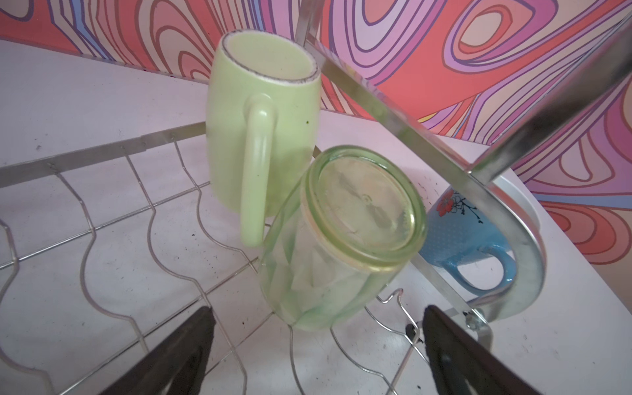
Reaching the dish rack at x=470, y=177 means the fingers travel 8.8cm to the right, 4.0cm up and 5.3cm forward.
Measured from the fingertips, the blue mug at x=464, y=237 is 19.2cm away.
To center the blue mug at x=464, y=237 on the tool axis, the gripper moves 14.7cm to the right and 4.6cm down.
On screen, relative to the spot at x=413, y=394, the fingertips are higher.
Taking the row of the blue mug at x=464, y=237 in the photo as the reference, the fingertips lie below it.
